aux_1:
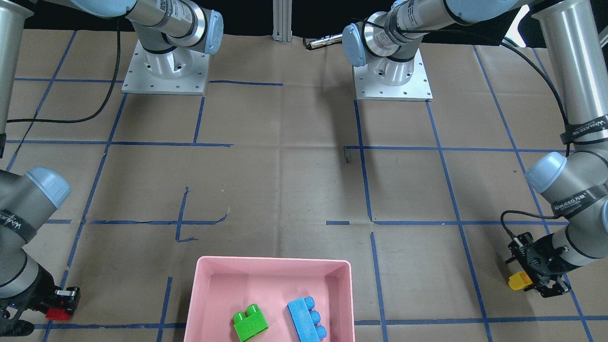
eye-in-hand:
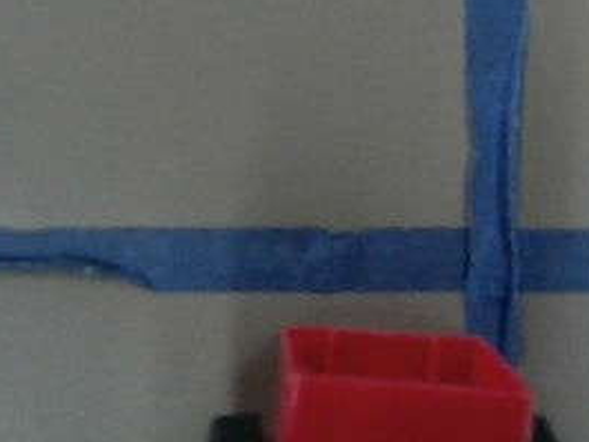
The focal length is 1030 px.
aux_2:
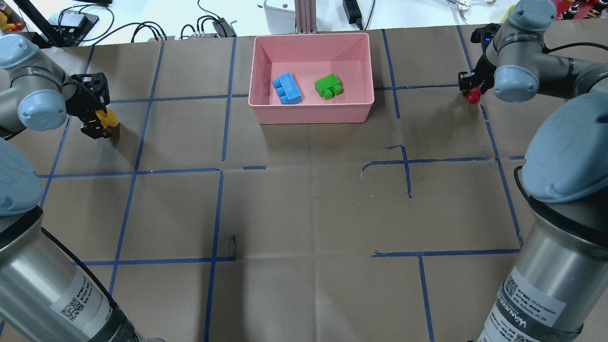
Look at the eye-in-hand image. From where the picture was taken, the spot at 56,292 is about six inches away.
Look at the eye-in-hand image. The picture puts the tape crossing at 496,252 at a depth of six inches.
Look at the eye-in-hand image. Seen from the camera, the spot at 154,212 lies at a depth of six inches.
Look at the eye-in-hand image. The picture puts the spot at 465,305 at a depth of six inches.
